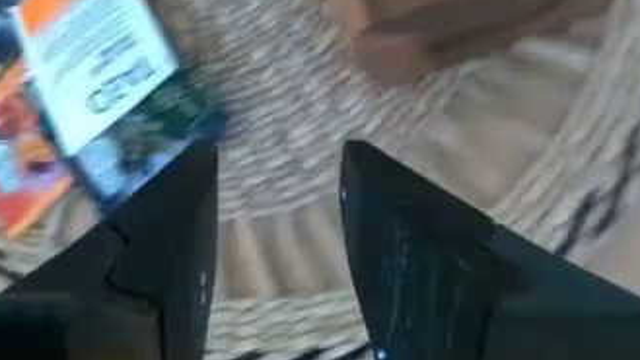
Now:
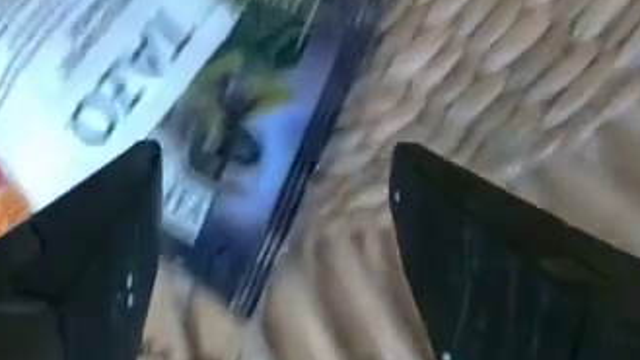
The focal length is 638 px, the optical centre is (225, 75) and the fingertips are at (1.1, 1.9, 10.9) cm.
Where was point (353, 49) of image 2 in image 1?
[209, 140]
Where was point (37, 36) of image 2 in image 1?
[85, 51]
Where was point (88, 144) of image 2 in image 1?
[93, 113]
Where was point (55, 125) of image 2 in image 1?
[81, 99]
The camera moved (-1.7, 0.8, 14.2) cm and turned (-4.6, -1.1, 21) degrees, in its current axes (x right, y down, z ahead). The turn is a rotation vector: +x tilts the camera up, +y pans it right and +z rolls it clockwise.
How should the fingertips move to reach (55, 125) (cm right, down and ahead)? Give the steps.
In image 1: (81, 99)
Lens distortion: small
Corrected for the turn = (81, 99) rotated by (4.6, 1.1, -21) degrees = (103, 96)
Disparity in x = 103 − 55 = 48 px
Pixels from centre = 103 − 225 = -122 px
Depth = (focal length × move right − pixels from centre × move ahead) ÷ disparity = (638 × (-1.7) − (-122) × 14.2) ÷ 48 = (-1084.6 − (-1732.4)) ÷ 48 = 647.8 ÷ 48 = 13.5 cm
Right of the camera = (x − centre x) × depth ÷ focal length = (55 − 225) × 13.5 ÷ 638 = -3.6 cm
Down from the camera = (y − centre y) × depth ÷ focal length = (125 − 75) × 13.5 ÷ 638 = 1.1 cm
Offset = (right, down, depth) − fingertips = (-3.6, 1.1, 13.5) − (1.1, 1.9, 10.9) = (-4.7, -0.8, 2.6) cm
If I closed now, would that point be between the fingertips? no
